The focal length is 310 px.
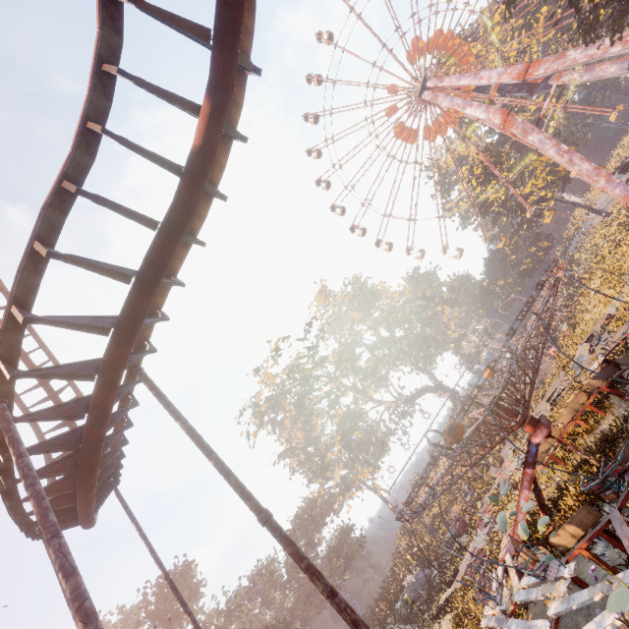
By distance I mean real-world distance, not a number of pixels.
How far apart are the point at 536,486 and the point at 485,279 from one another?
66459mm

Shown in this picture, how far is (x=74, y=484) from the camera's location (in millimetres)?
6844

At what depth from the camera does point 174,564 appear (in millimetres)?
50406

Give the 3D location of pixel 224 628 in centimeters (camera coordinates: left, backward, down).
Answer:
(1237, -4325, 4318)

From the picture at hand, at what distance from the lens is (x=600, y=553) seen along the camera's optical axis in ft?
25.6

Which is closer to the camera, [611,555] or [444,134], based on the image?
[611,555]

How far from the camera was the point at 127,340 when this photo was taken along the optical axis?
194 inches

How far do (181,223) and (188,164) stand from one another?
84cm

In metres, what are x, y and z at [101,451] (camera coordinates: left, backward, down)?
(4.14, -6.11, 2.67)

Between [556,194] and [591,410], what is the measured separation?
46.5 metres

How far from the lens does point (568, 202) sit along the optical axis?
45.5m

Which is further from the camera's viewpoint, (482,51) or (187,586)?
(482,51)

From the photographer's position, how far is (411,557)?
32.5 meters

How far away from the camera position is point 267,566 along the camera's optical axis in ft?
189

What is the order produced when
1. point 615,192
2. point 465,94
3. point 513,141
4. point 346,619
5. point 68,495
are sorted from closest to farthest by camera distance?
1. point 346,619
2. point 68,495
3. point 615,192
4. point 465,94
5. point 513,141

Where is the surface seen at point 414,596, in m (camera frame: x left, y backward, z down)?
(-8.54, -26.94, 24.12)

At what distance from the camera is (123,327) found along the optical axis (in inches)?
190

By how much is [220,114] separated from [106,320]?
3588mm

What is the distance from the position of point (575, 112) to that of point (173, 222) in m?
111

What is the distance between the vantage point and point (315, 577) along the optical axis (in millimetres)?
4066

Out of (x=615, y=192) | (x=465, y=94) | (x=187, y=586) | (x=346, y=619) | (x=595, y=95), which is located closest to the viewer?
(x=346, y=619)

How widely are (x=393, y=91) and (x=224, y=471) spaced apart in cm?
5520

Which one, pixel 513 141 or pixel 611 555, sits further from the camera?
pixel 513 141
